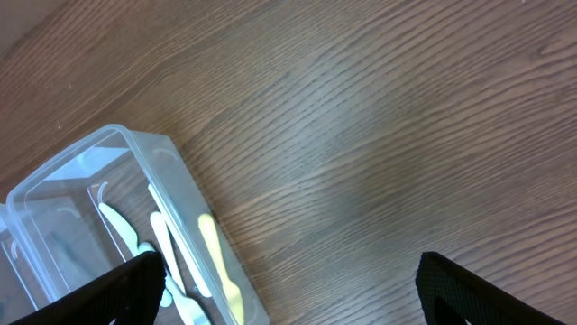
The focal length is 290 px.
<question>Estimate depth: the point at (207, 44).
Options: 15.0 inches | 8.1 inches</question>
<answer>15.0 inches</answer>
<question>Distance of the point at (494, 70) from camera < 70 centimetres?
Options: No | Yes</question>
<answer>Yes</answer>
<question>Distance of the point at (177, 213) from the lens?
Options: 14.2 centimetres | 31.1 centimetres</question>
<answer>31.1 centimetres</answer>
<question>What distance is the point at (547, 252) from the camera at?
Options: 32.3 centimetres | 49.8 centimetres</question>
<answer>32.3 centimetres</answer>
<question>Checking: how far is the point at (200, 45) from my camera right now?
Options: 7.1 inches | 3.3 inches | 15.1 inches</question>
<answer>15.1 inches</answer>
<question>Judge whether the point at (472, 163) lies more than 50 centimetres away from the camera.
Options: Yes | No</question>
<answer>No</answer>
